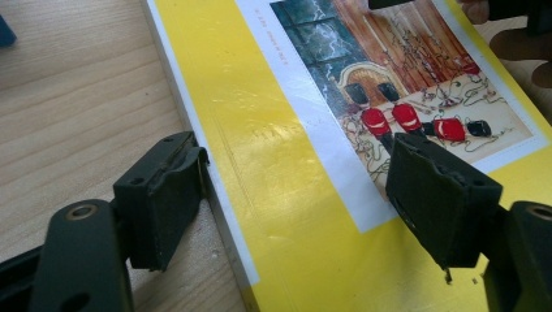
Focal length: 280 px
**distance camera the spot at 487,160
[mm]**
The camera is 110 millimetres from the spot at 487,160.

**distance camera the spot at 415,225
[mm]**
The camera is 81 millimetres from the spot at 415,225.

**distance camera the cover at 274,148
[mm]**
The camera is 94 millimetres from the cover at 274,148.

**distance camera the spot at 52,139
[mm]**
The camera is 100 millimetres from the spot at 52,139.

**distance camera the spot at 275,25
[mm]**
The camera is 125 millimetres from the spot at 275,25.

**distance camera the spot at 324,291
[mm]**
The camera is 78 millimetres from the spot at 324,291.

